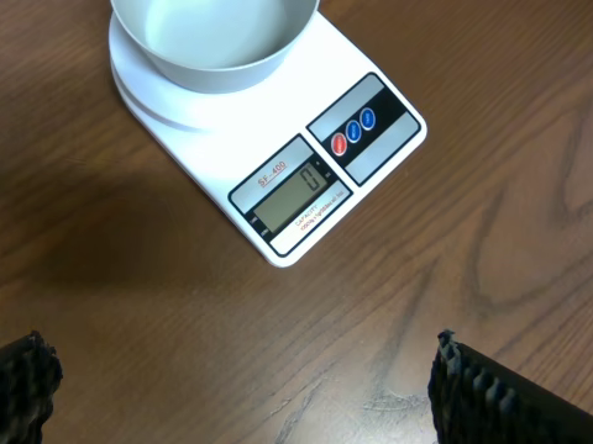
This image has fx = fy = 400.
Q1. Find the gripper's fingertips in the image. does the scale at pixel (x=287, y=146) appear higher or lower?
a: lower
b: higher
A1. b

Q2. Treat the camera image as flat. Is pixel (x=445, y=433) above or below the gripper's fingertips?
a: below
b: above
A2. a

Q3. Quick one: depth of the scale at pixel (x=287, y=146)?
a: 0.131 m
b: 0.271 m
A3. b

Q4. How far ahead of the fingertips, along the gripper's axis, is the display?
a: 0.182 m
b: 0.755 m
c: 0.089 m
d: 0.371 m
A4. a

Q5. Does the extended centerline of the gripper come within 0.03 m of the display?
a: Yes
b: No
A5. b

